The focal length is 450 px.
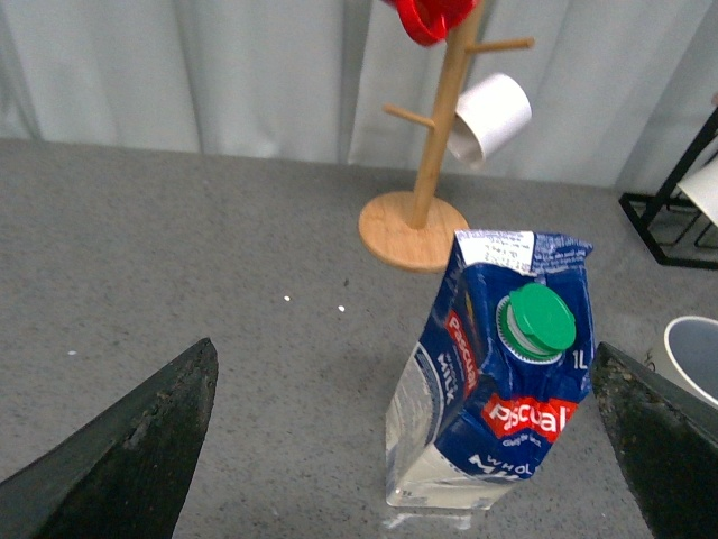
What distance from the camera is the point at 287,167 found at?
58.5 cm

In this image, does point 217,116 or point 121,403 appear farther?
point 217,116

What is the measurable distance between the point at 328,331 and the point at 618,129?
1.544ft

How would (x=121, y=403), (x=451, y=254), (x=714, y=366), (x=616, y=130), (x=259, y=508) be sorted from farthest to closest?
1. (x=616, y=130)
2. (x=714, y=366)
3. (x=259, y=508)
4. (x=451, y=254)
5. (x=121, y=403)

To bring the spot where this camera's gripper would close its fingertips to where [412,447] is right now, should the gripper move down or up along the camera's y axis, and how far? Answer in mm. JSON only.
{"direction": "down", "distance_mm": 84}

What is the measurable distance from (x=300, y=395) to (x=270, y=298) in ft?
0.353

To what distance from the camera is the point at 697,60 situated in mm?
533

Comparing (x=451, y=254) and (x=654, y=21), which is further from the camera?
(x=654, y=21)

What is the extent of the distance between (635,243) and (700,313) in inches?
4.47

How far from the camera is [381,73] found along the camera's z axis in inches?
19.90

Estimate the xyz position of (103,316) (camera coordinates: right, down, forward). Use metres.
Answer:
(-0.225, 0.035, 0.393)

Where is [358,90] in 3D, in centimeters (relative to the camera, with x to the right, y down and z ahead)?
(0.1, -21.7, 52.0)

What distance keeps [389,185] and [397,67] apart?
0.141m

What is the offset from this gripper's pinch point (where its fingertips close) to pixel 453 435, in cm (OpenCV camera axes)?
(3.5, 5.7, 11.1)

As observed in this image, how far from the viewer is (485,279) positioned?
190 mm

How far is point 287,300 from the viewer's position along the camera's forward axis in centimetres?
42.7

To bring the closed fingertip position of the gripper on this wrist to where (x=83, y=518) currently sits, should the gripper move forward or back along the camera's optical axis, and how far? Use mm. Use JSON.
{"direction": "back", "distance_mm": 42}

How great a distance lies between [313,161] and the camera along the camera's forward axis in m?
0.602

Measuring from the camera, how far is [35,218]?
1.548 feet

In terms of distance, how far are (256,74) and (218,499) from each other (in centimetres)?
44.8

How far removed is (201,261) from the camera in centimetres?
45.2

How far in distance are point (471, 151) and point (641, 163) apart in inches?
13.01

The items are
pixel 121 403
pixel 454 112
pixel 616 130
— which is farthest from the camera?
pixel 616 130

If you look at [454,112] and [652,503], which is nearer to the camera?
[652,503]

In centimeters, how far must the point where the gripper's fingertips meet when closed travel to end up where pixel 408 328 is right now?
32.1

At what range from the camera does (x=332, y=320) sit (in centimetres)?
41.7

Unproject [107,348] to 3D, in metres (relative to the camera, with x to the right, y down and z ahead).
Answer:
(-0.209, 0.060, 0.370)
